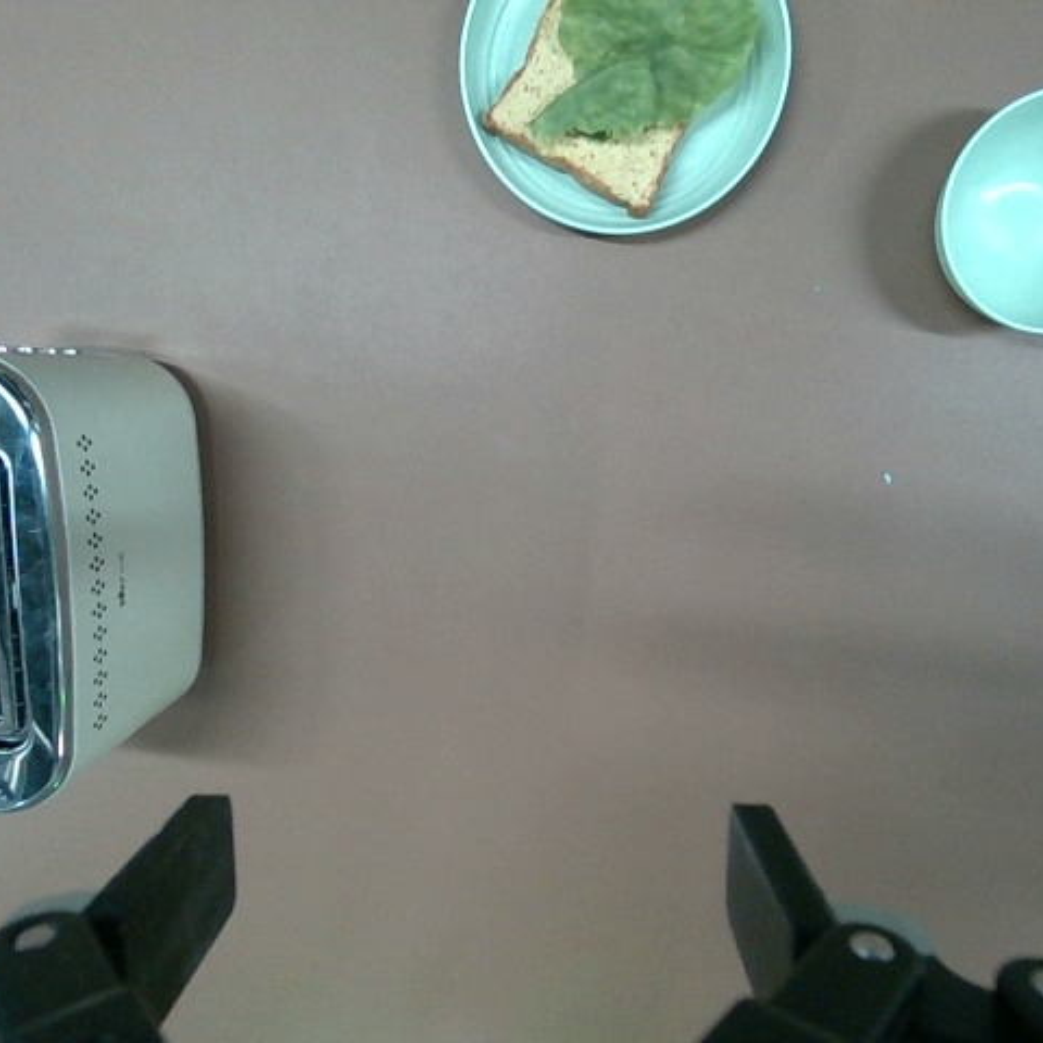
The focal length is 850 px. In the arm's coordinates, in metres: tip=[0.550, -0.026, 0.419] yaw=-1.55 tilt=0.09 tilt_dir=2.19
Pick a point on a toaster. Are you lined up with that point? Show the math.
Toaster: at (29, 576)
Where the gripper would land: (567, 534)
Error right in the image ≈ -0.271 m
Error up in the image ≈ 0.005 m (as if seen from straight overhead; perspective puts the point's pixel below the landing spot)
Image right, in the arm's axes = (cos(yaw), sin(yaw)) = (cos(-1.55), sin(-1.55)) = (0.021, -1.000)
Image up, in the arm's axes = (-sin(yaw), cos(yaw)) = (1.000, 0.021)
Move = error right × image right + error up × image up = -0.271 × (0.021, -1.000) + 0.005 × (1.000, 0.021) = (-0.001, 0.271) m
Goal = tip + move = (0.550, -0.026) + (-0.001, 0.271) = (0.549, 0.245) m
Distance to move = √((-0.001)² + 0.271²) = 0.271 m
Lined up (within 0.02 m)? 0.271 ≥ 0.02, so no
